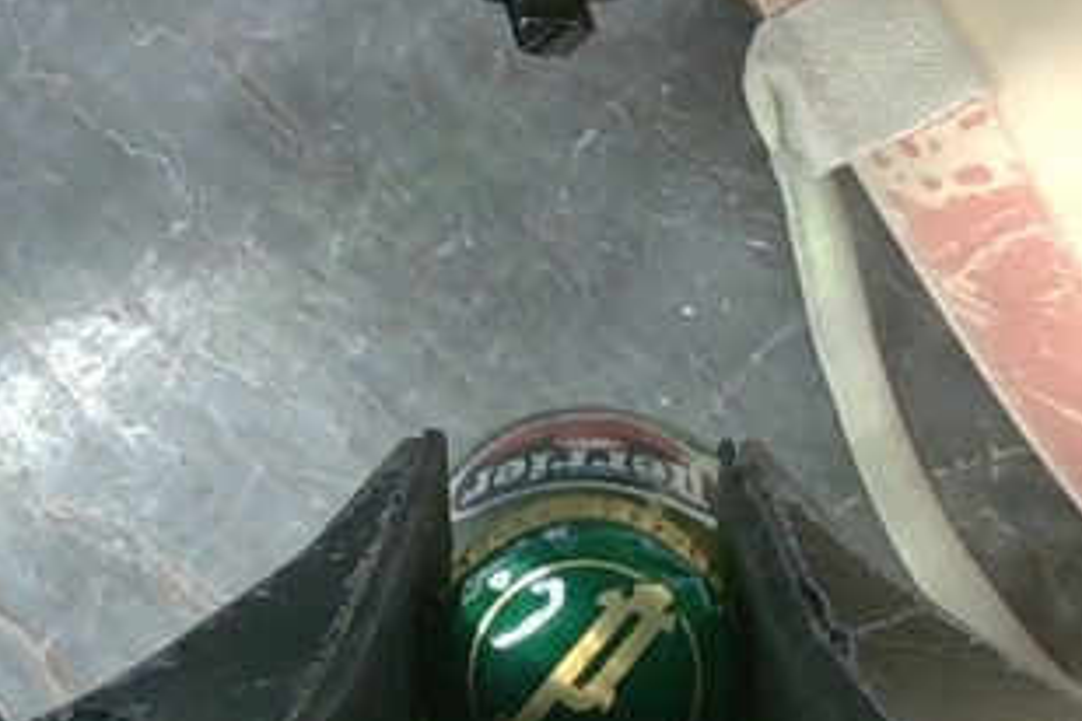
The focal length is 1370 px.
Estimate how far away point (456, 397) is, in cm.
38.0
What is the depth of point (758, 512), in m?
0.126
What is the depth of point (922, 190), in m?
0.267
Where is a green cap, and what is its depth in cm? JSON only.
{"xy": [579, 666], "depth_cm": 9.0}
